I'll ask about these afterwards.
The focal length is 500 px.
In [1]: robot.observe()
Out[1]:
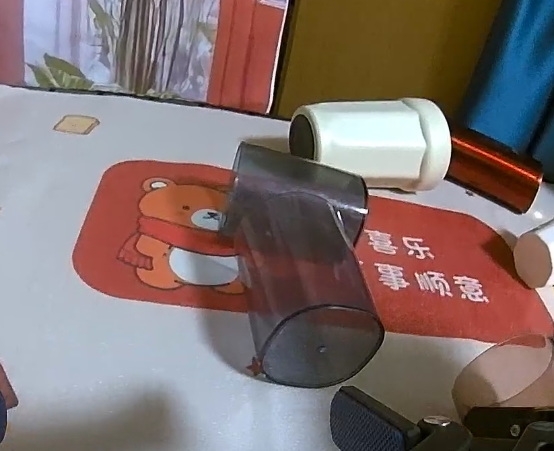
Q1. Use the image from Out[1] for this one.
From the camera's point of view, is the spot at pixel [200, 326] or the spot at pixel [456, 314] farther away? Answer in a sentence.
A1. The farther one is the spot at pixel [456, 314].

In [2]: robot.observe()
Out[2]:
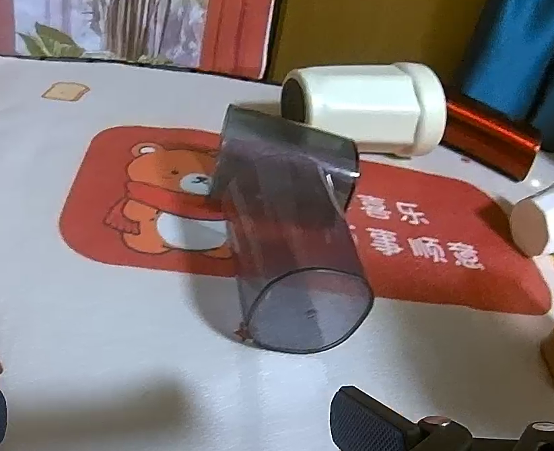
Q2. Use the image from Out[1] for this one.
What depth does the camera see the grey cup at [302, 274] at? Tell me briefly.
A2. Roughly 9.6in.

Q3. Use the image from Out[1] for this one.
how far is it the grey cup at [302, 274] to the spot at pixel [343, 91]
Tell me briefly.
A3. About 20.7in apart.

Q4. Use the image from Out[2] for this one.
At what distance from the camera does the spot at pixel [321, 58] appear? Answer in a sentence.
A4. Its depth is about 27.9in.

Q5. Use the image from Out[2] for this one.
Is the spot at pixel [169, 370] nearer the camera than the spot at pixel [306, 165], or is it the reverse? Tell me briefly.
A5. The spot at pixel [169, 370], by the look of it.

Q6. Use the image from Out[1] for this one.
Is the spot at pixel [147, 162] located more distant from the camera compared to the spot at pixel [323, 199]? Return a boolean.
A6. True

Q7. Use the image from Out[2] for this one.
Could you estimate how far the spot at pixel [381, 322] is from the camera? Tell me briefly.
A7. Roughly 11.5in from the viewpoint.

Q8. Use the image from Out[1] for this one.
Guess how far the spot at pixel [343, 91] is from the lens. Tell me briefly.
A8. About 28.1in from the camera.

